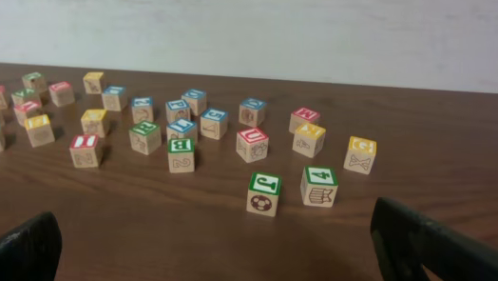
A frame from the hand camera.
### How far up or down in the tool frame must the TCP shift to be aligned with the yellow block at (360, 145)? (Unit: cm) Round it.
Down 11 cm

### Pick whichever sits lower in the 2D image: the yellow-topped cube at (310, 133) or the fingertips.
The fingertips

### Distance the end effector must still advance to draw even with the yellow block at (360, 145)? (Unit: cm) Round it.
25 cm

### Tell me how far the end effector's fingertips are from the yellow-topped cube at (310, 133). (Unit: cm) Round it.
32 cm

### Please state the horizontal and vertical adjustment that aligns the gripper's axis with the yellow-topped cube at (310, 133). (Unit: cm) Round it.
Right 13 cm; down 11 cm

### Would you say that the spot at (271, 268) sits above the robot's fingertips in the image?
No

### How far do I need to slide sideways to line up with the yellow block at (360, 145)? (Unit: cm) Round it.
Right 18 cm

